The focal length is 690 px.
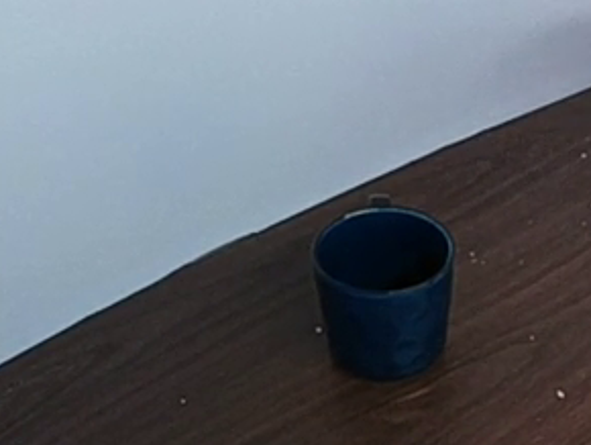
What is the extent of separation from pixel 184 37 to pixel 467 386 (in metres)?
0.323

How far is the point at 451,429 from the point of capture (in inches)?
16.09

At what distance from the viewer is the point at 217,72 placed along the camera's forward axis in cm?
52.7

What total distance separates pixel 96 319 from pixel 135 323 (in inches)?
1.44

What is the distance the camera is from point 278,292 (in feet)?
1.755

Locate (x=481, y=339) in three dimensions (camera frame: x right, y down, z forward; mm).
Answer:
(132, 81, 466)

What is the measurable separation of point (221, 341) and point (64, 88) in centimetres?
21.7

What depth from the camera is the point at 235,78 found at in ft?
1.766

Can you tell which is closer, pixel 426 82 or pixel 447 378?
pixel 447 378

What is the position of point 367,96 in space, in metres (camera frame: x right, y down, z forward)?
(0.064, -0.114, 0.614)

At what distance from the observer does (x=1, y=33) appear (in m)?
0.428

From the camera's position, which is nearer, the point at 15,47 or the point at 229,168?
the point at 15,47

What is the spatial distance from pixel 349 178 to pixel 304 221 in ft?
0.227

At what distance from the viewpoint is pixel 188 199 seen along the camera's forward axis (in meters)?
0.564

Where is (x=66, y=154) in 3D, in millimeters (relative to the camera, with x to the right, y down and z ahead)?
(-169, -54, 491)

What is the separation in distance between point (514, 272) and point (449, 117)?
0.217m

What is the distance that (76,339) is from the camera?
20.66 inches

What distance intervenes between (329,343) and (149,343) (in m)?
0.144

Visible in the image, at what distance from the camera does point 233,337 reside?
1.649 feet

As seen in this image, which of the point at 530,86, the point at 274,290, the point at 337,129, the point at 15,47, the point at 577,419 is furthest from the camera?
the point at 530,86

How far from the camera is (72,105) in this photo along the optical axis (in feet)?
1.567

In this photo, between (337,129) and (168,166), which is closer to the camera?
(168,166)

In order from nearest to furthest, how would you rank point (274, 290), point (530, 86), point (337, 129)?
1. point (274, 290)
2. point (337, 129)
3. point (530, 86)
